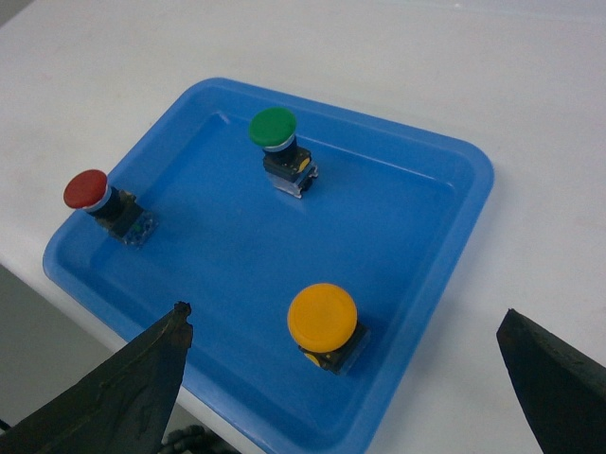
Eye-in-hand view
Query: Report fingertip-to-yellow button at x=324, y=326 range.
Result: 0.108 m
